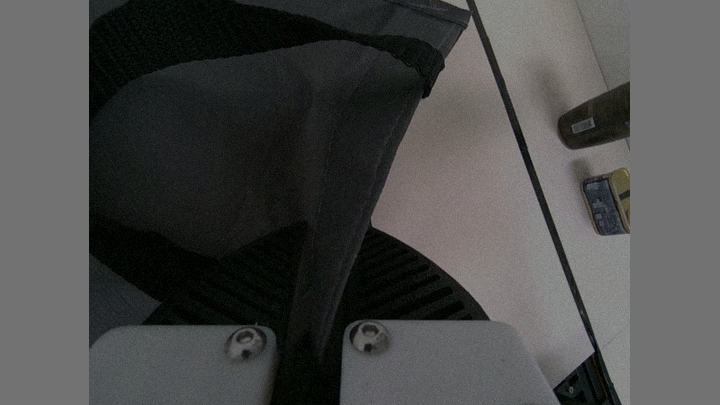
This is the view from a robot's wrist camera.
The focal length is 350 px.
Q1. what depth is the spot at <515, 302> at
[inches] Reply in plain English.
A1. The scene depth at the spot at <515, 302> is 17.3 in.

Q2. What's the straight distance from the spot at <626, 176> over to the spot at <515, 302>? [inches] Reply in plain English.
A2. The 3D distance between the spot at <626, 176> and the spot at <515, 302> comes to 11.3 in.

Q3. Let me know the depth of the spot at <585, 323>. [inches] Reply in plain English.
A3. Measured from the camera, the spot at <585, 323> is 19.9 in away.

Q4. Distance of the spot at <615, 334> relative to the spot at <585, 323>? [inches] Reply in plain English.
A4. Measured in 3D, the distance from the spot at <585, 323> to the spot at <615, 334> is 3.0 in.

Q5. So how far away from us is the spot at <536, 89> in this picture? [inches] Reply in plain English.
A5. In camera coordinates, the spot at <536, 89> has a depth of 21.7 in.

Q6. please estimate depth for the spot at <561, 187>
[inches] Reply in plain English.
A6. The spot at <561, 187> has a depth from the camera of 21.1 in.

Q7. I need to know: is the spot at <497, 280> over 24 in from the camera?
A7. no

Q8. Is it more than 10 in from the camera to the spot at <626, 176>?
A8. yes

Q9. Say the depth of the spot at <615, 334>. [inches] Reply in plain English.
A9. Seen from the camera, the spot at <615, 334> lies at a depth of 21.1 in.

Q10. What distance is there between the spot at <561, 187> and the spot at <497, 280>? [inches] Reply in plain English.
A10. A straight line from the spot at <561, 187> to the spot at <497, 280> would be 8.3 in long.

